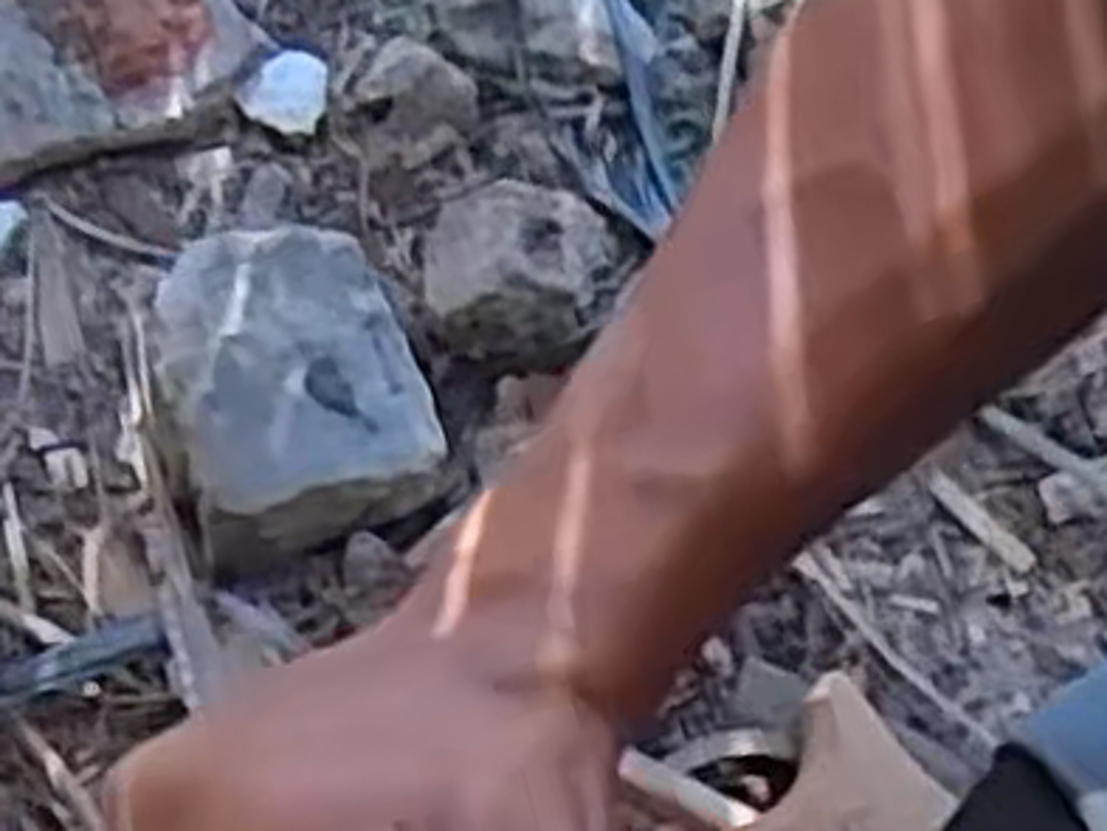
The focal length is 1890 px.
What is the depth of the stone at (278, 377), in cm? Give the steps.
Opposite edges: (219, 232), (333, 542)
Actual size ≈ 9.5 cm
Apparent size = √((333 − 219)² + (542 − 232)²) = 330 px
Depth = focal length × actual size ÷ apparent size = 1890 × 9.5 ÷ 330 = 54.4 cm
